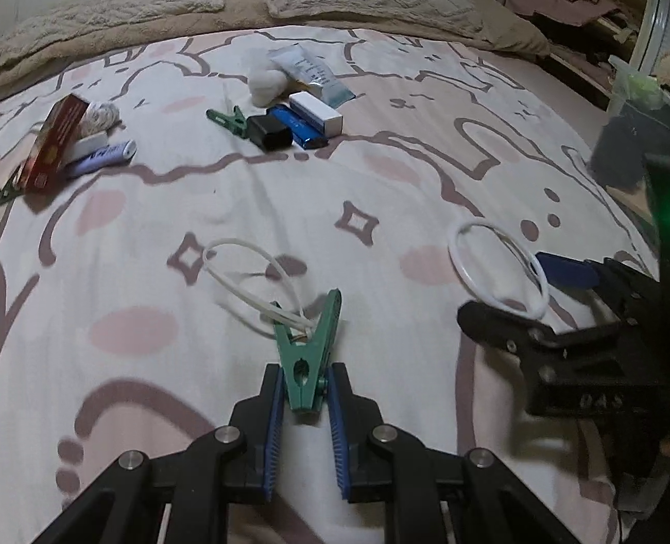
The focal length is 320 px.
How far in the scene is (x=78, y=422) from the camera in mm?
94

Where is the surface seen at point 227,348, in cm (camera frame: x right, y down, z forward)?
(-4.6, 3.3, 12.9)

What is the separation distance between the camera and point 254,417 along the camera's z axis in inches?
3.22

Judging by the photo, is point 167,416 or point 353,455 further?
point 167,416

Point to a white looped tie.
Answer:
(250, 275)

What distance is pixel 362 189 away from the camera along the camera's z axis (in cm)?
20.9

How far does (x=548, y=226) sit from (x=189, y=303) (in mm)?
276

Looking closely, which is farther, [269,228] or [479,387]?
[269,228]

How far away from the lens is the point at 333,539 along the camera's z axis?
87 millimetres

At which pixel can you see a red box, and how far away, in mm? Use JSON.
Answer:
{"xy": [54, 141], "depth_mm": 162}

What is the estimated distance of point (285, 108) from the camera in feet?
0.88

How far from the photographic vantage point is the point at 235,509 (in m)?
0.09

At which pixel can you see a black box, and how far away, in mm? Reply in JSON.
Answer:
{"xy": [272, 129], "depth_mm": 217}

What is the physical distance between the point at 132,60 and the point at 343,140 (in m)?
0.45

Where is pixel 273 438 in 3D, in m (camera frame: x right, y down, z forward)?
(-0.016, 0.045, 0.076)

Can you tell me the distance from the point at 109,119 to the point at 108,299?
21.5 centimetres

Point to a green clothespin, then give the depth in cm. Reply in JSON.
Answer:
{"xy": [320, 334], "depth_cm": 12.8}

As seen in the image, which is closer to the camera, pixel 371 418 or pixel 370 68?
pixel 371 418

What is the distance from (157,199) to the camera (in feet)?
0.59

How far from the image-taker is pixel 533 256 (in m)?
0.20

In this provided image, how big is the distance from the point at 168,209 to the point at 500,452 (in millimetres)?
226
